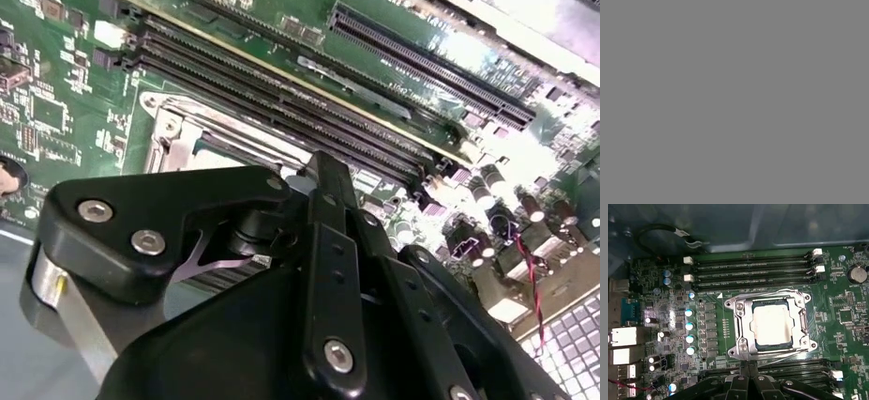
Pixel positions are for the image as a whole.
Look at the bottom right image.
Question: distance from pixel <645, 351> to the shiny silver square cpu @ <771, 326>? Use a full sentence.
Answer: Going straight from pixel <645, 351> to the shiny silver square cpu @ <771, 326> covers 0.145 m.

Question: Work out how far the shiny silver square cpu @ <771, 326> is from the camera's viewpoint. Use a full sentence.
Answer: As far as I can tell, the shiny silver square cpu @ <771, 326> is 0.182 m from the camera.

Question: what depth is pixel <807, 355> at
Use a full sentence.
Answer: From the lens, pixel <807, 355> is about 0.186 m away.

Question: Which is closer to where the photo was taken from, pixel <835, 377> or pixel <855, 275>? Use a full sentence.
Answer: For pixel <835, 377> versus pixel <855, 275>, closer to the camera is pixel <835, 377>.

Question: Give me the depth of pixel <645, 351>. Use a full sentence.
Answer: Measured from the camera, pixel <645, 351> is 0.181 m away.

